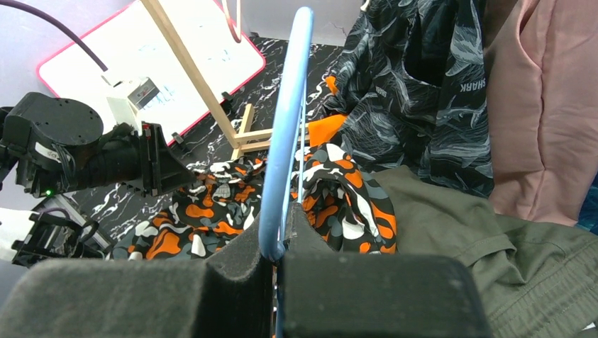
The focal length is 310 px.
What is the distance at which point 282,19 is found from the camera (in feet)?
3.022

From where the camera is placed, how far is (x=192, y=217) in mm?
499

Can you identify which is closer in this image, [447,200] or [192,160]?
[447,200]

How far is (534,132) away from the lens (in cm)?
30.0

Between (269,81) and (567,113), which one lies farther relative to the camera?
(269,81)

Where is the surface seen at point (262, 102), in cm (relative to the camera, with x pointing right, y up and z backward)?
(-9.1, 16.5, -76.2)

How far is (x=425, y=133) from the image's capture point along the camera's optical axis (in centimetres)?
41.7

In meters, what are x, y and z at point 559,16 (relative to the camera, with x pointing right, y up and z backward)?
(0.196, 0.115, -0.230)

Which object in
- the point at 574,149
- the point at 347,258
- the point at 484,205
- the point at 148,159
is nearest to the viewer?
the point at 347,258

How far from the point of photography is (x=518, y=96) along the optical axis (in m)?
0.281

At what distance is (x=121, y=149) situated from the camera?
0.378 m

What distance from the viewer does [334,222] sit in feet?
1.232

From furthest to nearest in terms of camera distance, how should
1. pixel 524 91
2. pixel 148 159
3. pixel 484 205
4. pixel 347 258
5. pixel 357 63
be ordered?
pixel 357 63
pixel 148 159
pixel 484 205
pixel 524 91
pixel 347 258

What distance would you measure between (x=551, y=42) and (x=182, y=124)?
67.1cm

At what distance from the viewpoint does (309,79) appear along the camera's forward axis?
2.531ft

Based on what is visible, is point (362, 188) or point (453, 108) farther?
point (362, 188)

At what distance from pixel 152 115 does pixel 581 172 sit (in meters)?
0.748

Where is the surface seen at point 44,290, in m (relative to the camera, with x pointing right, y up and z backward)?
(-0.026, -0.013, -0.031)

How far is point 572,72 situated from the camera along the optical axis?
249mm

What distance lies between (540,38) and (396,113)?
17.7cm

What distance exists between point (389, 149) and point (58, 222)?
21.54 inches

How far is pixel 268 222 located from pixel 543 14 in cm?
28.6

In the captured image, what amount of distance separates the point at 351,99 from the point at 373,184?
0.724 ft
